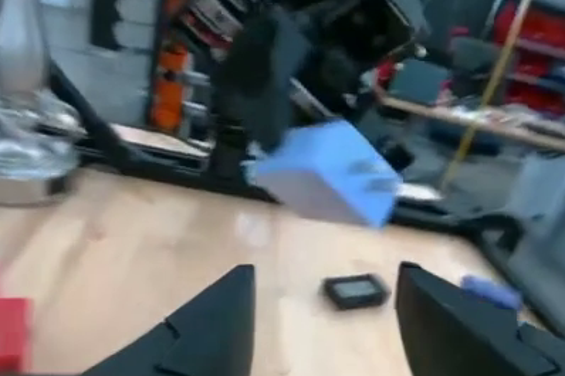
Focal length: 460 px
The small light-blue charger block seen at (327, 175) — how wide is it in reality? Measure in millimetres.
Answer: It's about 62 millimetres across.
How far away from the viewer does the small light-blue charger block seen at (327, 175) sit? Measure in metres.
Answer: It's 0.204 metres away.
